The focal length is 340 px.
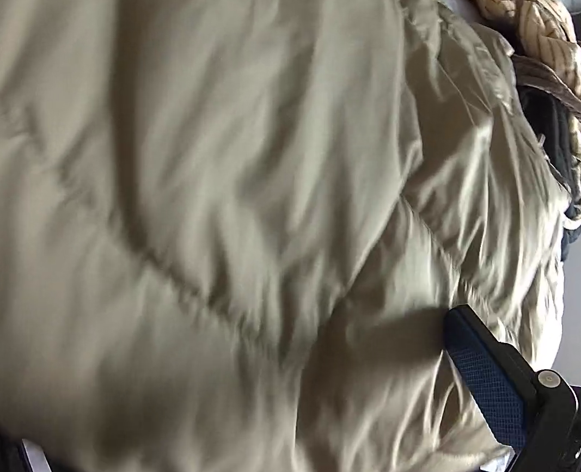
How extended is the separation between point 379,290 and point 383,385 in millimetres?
29

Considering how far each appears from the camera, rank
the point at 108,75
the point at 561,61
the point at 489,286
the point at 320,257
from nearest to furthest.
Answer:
1. the point at 108,75
2. the point at 320,257
3. the point at 489,286
4. the point at 561,61

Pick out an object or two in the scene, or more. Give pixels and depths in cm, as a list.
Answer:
- folded beige puffer jacket (190, 164): 6.9 cm

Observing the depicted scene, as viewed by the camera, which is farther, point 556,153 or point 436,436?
point 556,153

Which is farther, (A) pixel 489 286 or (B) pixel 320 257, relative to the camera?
(A) pixel 489 286

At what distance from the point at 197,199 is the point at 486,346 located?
0.086 m

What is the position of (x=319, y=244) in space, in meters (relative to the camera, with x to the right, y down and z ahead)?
(0.007, 0.002, 0.086)

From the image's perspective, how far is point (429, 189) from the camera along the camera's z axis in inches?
4.04

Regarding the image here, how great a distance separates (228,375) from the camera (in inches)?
2.84

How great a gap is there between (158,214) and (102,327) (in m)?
0.027

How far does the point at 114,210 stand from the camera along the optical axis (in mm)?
63

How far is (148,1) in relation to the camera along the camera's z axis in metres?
0.061

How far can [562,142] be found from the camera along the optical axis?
1.101 feet

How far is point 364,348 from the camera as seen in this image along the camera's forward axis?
0.090 m

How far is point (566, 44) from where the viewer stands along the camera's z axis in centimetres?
27.0

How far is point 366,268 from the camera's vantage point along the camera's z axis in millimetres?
92

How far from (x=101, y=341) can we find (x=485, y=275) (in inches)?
5.07

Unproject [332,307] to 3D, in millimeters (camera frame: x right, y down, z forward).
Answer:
(11, 20, 89)
